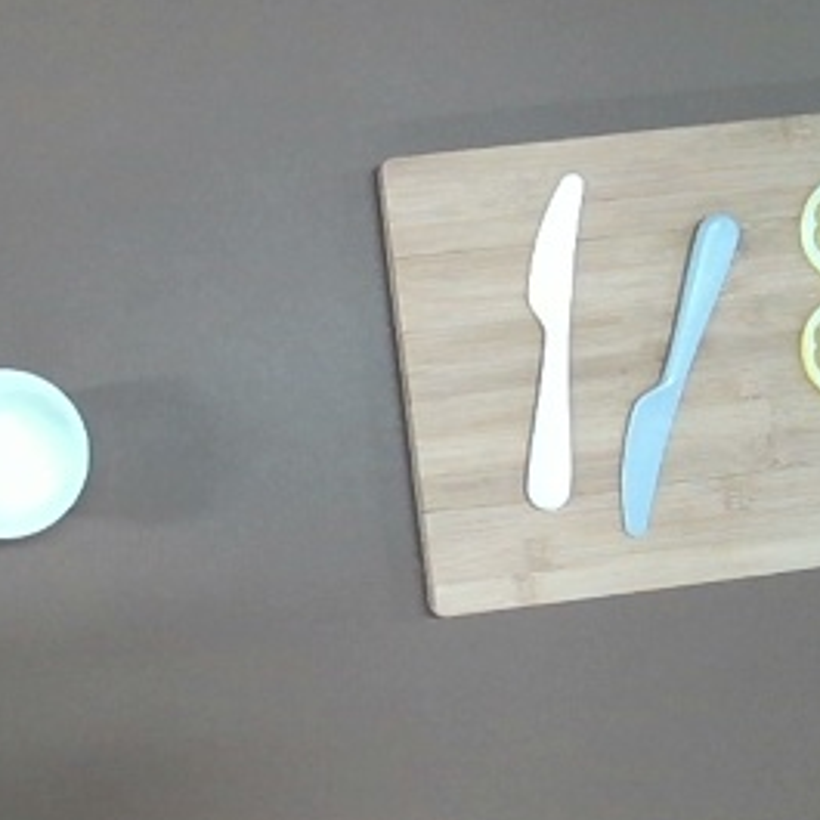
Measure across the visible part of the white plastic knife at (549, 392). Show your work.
True size ≈ 16.7 cm
Endpoints: (544, 509), (558, 184)
Size in the image = √((558 − 544)² + (509 − 184)²) = 325 px
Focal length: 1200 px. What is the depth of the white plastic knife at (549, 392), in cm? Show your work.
Depth = focal length × true size ÷ size in the image = 1200 × 16.7 ÷ 325 = 61.7 cm
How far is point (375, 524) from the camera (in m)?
0.628
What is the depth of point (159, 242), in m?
0.620
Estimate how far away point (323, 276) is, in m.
0.625
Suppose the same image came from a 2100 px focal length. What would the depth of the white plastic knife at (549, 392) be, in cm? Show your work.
Depth = focal length × true size ÷ size in the image = 2100 × 16.7 ÷ 325 = 107.9 cm
